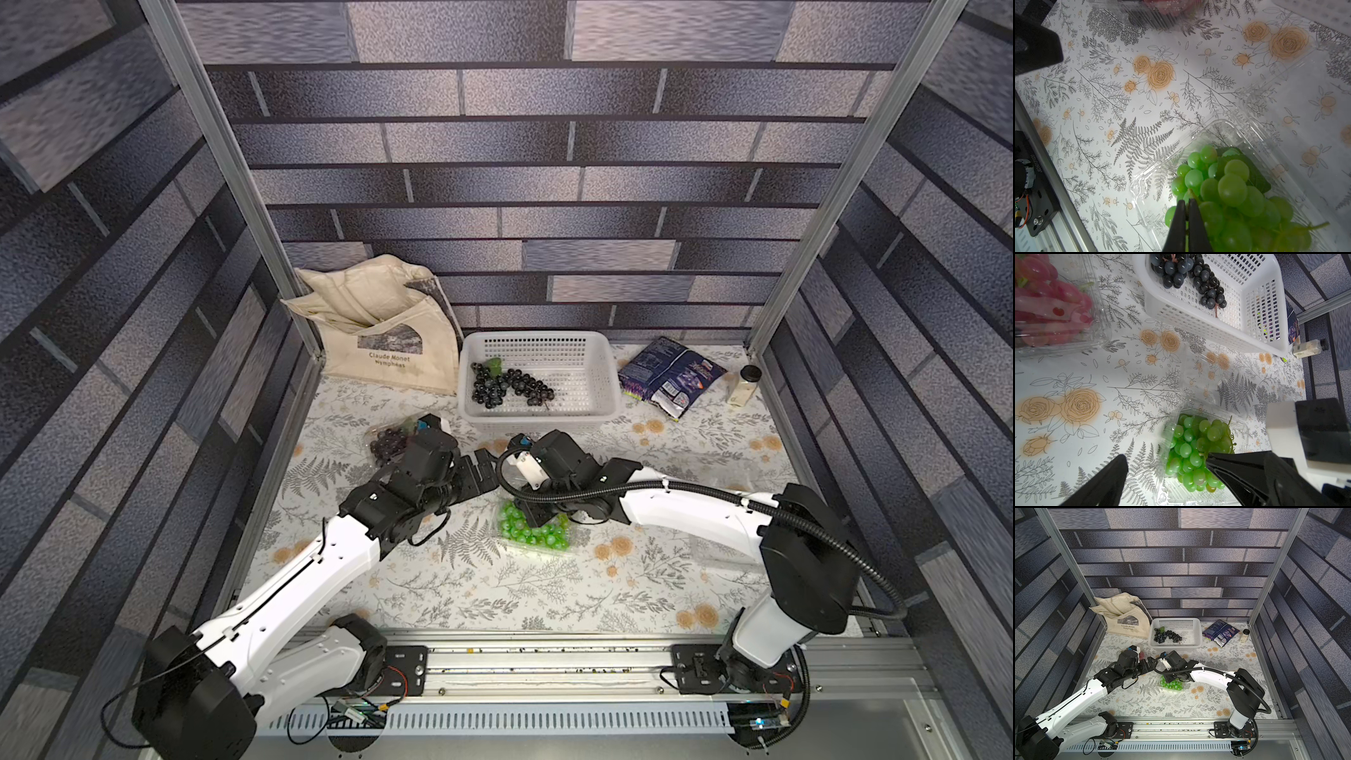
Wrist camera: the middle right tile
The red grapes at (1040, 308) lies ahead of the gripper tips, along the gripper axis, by eighty-four millimetres.
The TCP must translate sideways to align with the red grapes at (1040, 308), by one hundred forty-four millimetres left.
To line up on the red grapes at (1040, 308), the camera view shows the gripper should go up.
